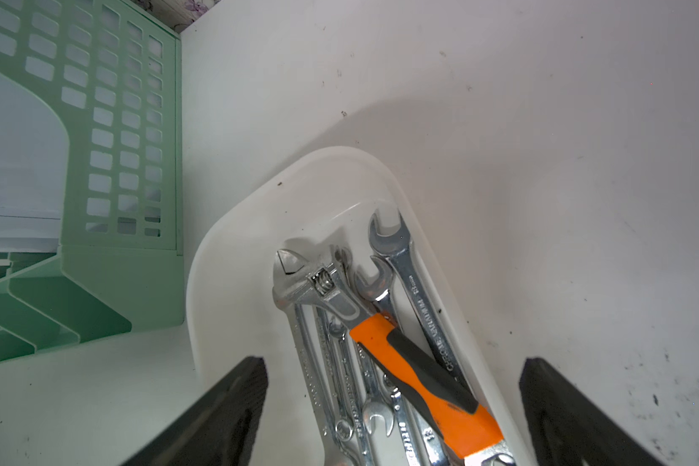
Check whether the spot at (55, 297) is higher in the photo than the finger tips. yes
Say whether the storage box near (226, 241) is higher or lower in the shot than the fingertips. higher
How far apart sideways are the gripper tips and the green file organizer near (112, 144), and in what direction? left by 254 millimeters
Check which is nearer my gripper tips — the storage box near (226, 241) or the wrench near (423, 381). the wrench
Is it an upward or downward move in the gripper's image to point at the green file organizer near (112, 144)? up
